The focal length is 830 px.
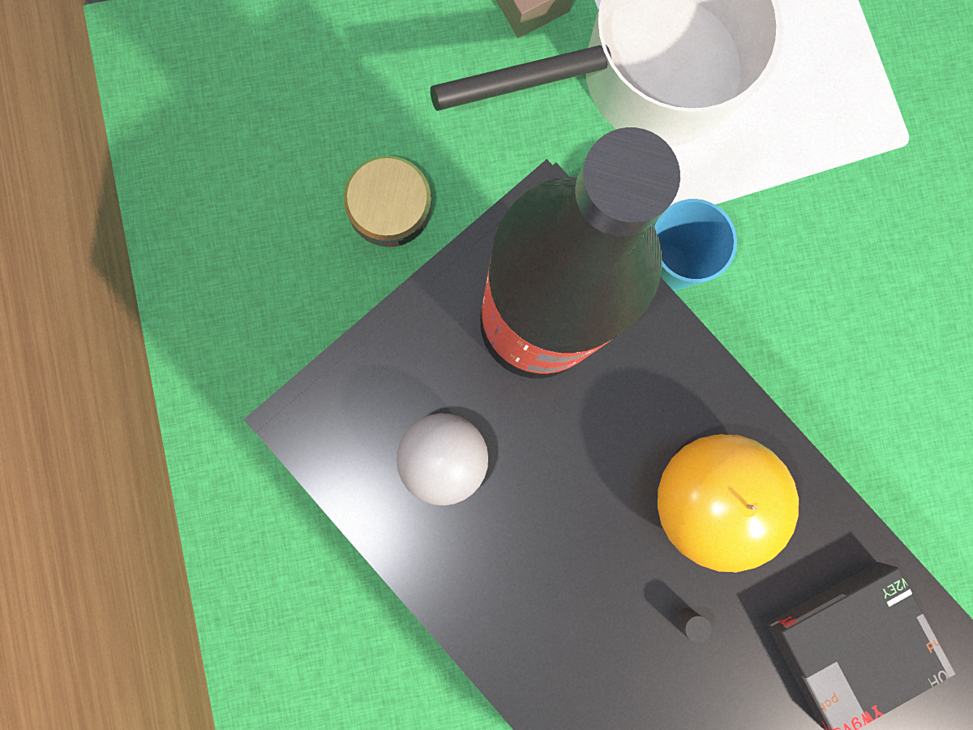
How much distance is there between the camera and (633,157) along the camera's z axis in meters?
0.253

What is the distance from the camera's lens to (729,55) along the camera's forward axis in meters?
0.861

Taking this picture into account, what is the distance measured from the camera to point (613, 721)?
0.528m

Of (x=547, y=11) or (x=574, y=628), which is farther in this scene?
(x=547, y=11)

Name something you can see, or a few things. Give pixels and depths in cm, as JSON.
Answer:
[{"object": "cup", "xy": [695, 242], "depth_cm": 80.5}, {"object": "can", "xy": [387, 201], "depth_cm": 80.1}]

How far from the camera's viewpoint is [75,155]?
2.425ft

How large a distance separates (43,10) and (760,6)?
66.2cm

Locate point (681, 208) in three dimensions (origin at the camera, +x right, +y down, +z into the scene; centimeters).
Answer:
(17.7, -14.1, 74.7)

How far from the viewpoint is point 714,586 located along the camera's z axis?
53.9 centimetres

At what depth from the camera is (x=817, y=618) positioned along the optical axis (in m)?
0.512

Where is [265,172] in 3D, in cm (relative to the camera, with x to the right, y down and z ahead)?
(-22.4, -19.5, 83.5)

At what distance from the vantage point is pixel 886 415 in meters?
0.834

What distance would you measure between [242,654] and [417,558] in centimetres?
35.2

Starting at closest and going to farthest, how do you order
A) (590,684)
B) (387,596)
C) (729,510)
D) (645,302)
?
(645,302) < (729,510) < (590,684) < (387,596)

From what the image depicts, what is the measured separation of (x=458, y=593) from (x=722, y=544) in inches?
6.70

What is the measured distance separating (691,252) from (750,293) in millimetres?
78

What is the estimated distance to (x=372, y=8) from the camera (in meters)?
0.856

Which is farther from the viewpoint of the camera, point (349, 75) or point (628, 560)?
point (349, 75)
